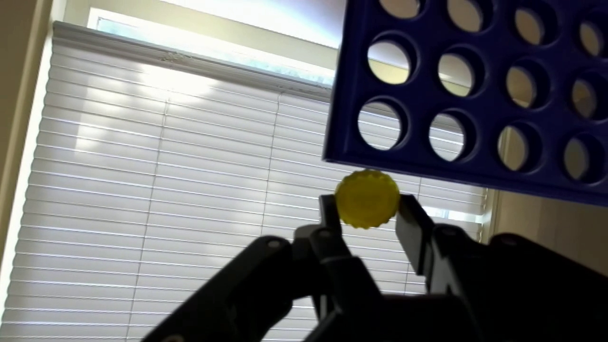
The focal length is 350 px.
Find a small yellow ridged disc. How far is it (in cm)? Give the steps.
Position in the image: (368, 189)
Edge pixels: (336, 204), (399, 192)
Size in pixels = √((399 - 336)² + (204 - 192)²) = 64 px
True size ≈ 2.9 cm
Depth = focal length × true size / size in pixels = 350 × 2.9 / 64 = 15.9 cm
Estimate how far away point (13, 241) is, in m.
0.53
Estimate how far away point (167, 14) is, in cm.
62.9
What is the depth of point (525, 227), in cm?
78.3
